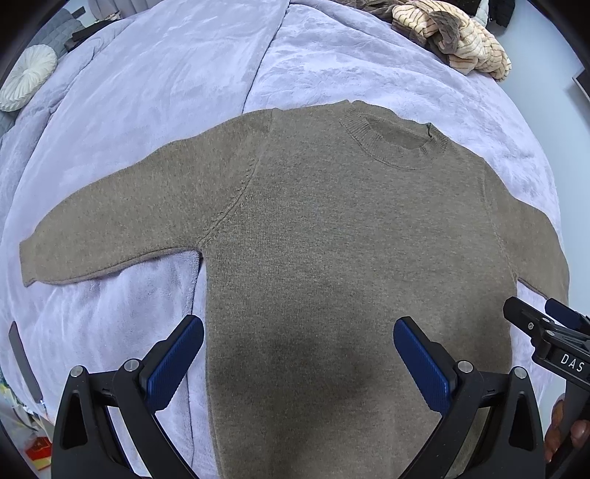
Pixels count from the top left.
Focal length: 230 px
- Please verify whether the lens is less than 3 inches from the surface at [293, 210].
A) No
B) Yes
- A
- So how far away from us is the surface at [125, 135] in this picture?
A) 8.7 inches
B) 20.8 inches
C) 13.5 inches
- A
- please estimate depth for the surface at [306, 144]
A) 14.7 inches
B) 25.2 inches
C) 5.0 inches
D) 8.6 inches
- D
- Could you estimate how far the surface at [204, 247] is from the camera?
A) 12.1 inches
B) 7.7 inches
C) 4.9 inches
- B
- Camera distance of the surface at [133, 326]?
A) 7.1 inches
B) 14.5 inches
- A
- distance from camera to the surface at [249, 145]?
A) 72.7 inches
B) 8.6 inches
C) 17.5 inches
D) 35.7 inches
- B
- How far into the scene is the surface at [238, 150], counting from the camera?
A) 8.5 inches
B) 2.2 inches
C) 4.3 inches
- A
